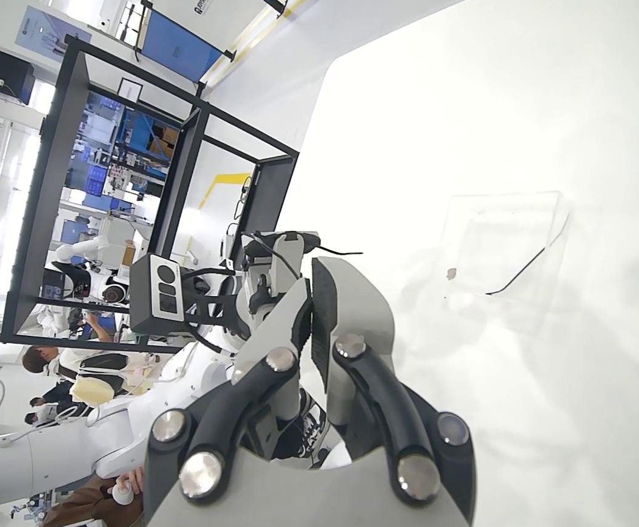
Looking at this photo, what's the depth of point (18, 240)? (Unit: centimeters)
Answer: It's roughly 68.5 centimeters from the lens.
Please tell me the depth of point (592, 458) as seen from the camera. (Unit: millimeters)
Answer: About 197 millimeters from the camera.
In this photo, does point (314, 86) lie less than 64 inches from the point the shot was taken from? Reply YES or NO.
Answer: NO
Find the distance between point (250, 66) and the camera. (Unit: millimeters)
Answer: It's about 3876 millimeters away.
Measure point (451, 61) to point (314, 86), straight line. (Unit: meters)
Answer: Around 2.272 meters.
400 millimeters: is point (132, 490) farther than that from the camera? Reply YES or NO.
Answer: YES
